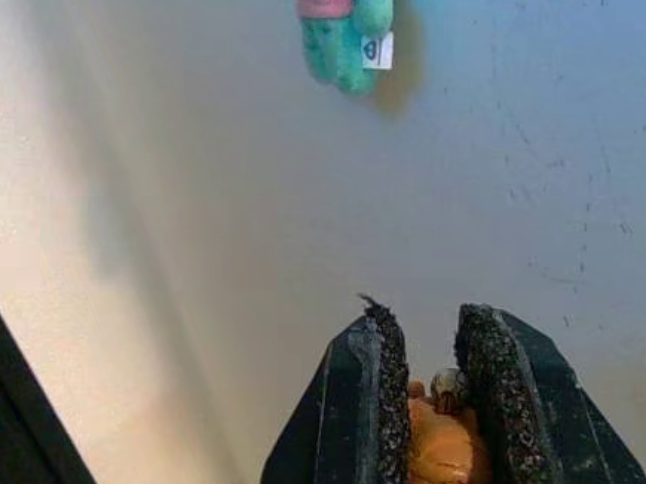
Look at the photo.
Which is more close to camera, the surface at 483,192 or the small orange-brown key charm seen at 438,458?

the small orange-brown key charm seen at 438,458

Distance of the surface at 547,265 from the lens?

0.274 m

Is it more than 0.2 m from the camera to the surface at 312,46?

yes

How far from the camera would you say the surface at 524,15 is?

0.231 m

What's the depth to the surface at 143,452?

0.982 m

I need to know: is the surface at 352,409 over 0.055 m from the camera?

yes

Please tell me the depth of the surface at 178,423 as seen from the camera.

1.008 m

